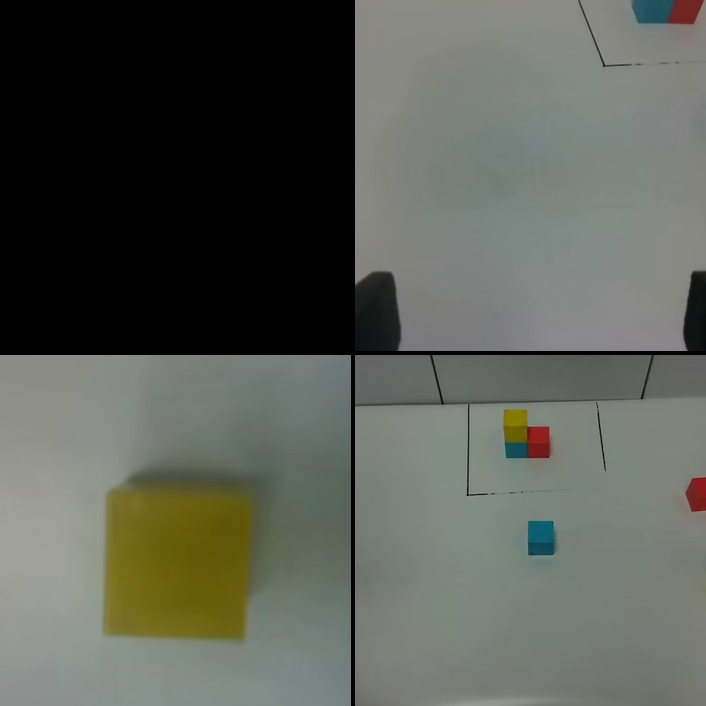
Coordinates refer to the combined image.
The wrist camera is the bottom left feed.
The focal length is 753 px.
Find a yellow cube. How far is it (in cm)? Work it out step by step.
Pixel: (177, 561)
Edges: (105, 552), (250, 556)
Span in pixels = sqrt((250 - 105)^2 + (556 - 552)^2) = 145 px
Real span ≈ 4.0 cm
Distance from the camera = focal length * real span / span in pixels = 753 * 4.0 / 145 = 20.8 cm
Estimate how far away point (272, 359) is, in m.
0.237
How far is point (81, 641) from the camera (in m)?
0.249
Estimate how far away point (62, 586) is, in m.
0.246
